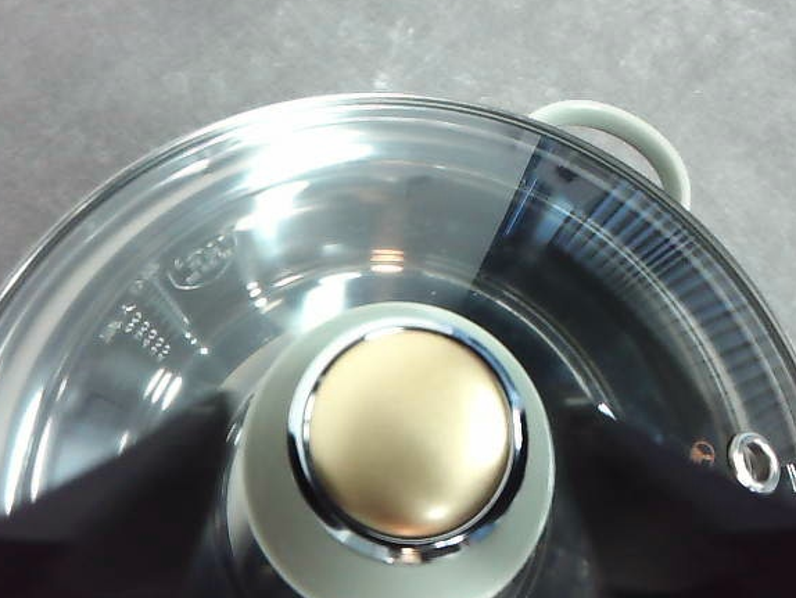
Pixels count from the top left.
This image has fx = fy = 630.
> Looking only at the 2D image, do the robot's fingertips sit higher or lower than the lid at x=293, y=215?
Lower.
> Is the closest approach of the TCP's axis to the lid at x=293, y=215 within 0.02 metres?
No.
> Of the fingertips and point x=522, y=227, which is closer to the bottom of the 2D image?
The fingertips.
